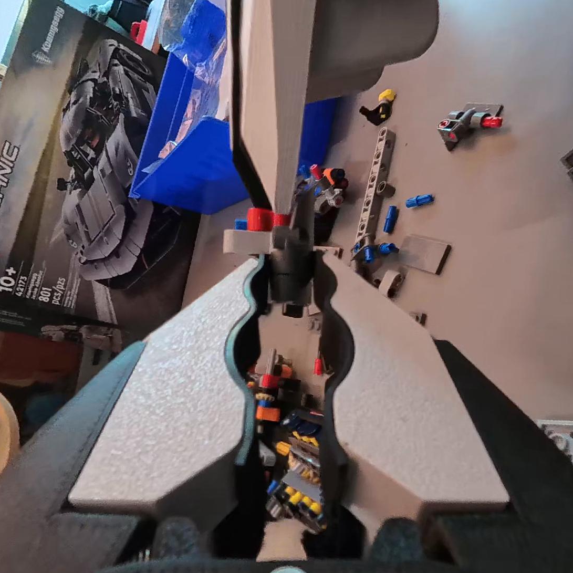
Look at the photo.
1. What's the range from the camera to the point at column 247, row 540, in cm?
24.1 cm from the camera.
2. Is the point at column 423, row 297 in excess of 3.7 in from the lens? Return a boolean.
true
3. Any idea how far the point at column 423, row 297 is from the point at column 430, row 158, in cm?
I'd say 8.3 cm.
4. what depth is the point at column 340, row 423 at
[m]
Its depth is about 0.074 m.
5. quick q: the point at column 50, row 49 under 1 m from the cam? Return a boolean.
true
